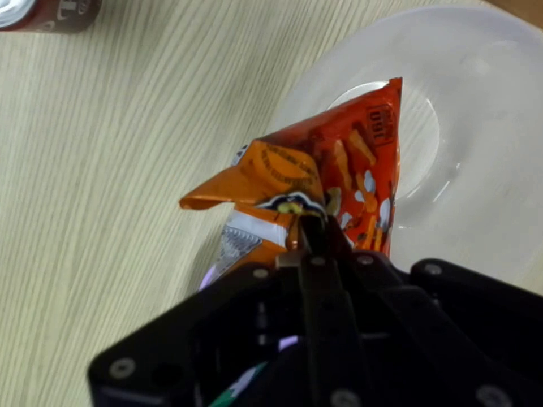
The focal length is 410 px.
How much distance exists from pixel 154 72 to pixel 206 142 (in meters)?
0.07

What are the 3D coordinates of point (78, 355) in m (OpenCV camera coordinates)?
(-0.187, 0.148, 0.390)

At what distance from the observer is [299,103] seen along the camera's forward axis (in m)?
0.31

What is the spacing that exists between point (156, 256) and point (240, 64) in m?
0.18

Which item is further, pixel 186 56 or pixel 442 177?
pixel 442 177

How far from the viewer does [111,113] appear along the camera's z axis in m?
0.31

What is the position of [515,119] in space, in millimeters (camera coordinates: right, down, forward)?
(175, -61, 310)

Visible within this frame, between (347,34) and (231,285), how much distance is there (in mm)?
254

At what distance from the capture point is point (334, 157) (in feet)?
0.56

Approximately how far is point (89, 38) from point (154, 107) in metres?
0.07

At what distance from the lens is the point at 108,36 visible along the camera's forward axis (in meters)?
0.29

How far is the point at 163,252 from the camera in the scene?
1.179 ft

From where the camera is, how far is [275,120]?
0.33 m

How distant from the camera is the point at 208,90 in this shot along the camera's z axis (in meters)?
0.31

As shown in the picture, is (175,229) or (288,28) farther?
(175,229)

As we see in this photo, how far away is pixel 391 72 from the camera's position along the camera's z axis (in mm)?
319

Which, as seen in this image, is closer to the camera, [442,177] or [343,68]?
[343,68]

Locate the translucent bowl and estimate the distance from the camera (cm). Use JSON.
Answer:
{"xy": [505, 169], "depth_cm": 33.3}
